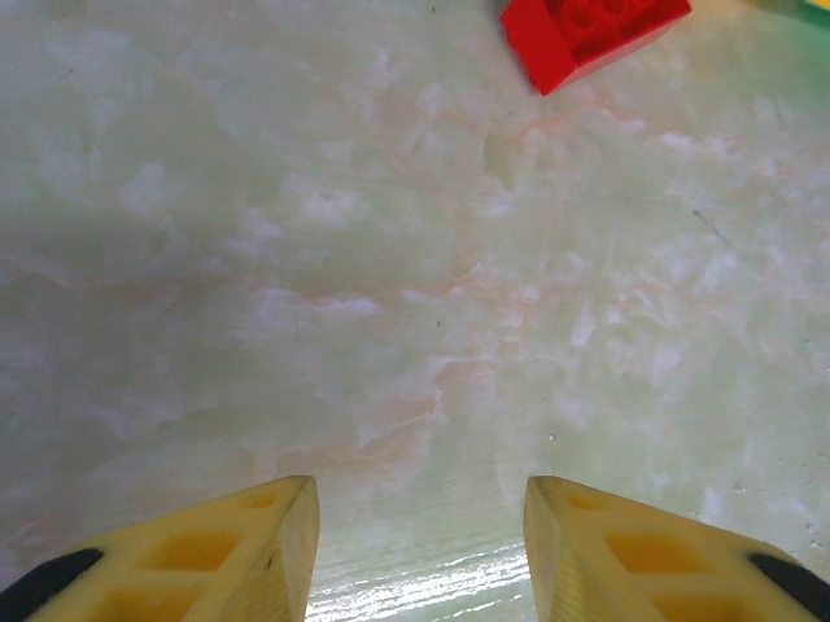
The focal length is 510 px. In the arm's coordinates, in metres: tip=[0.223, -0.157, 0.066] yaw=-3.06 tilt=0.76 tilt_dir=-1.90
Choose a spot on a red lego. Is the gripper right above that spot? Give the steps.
Red lego: pixel (563, 39)
Where the gripper would land: (353, 445)
Offset right in the image ≈ 0.058 m
Offset up in the image ≈ 0.128 m
Image right, in the arm's axes = (cos(yaw), sin(yaw)) = (cos(-3.06), sin(-3.06)) = (-0.997, -0.082)
Image up, in the arm's axes = (-sin(yaw), cos(yaw)) = (0.082, -0.997)
Move = offset right * image right + offset up * image up = 0.058 * (-0.997, -0.082) + 0.128 * (0.082, -0.997) = (-0.047, -0.132) m
New position = tip + move = (0.223, -0.157) + (-0.047, -0.132) = (0.176, -0.289) m
Distance to move = sqrt((-0.047)^2 + (-0.132)^2) = 0.140 m
Lined up (within 0.02 m)? 0.140 >= 0.02, so no
